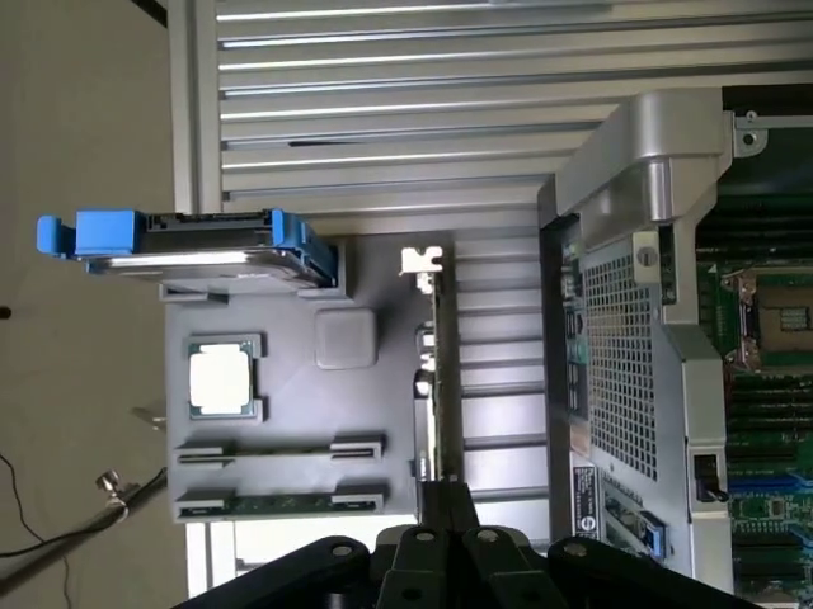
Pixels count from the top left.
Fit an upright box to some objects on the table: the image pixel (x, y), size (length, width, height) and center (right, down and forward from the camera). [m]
- silver computer case: [639, 189], [0.207, 0.044, 0.167], [0.125, 0.018, 0.288] m

